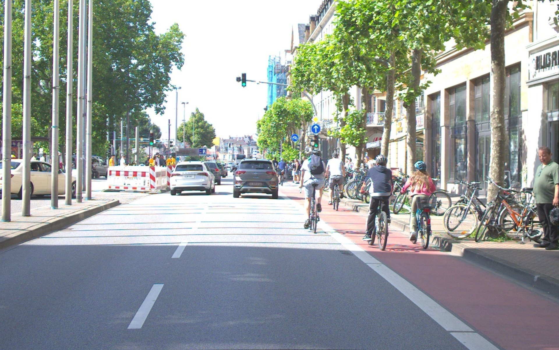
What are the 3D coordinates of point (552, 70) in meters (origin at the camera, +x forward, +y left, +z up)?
(30.17, -8.31, 3.04)

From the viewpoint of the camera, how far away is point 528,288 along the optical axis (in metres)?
12.5

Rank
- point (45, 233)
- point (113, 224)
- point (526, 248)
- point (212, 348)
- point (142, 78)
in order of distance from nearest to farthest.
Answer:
point (212, 348), point (526, 248), point (45, 233), point (113, 224), point (142, 78)

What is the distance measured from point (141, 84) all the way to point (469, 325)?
66.4 meters

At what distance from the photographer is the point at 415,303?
35.2 ft

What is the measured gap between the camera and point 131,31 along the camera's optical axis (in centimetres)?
7946

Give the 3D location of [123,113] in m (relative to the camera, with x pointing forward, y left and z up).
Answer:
(77.42, 11.95, 4.51)

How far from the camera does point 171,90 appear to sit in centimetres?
7521

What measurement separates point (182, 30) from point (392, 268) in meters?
63.0

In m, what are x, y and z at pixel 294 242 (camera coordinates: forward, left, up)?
(18.16, -0.30, -1.28)

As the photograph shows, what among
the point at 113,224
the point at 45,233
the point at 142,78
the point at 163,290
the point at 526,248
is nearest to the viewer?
the point at 163,290

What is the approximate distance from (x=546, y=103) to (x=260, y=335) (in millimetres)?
23678

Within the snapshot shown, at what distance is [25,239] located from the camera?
17.7m

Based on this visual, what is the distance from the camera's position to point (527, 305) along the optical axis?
10904mm

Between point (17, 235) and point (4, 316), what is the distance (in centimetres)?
818

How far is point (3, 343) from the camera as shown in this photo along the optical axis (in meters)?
8.36

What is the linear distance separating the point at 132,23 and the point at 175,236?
61.2 meters

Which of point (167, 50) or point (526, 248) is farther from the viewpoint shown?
point (167, 50)

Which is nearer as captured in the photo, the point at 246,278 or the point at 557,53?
the point at 246,278

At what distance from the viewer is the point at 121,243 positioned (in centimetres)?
1758

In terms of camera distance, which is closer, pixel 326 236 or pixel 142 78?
pixel 326 236

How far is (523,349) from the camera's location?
27.4 ft

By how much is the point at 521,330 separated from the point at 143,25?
239 ft
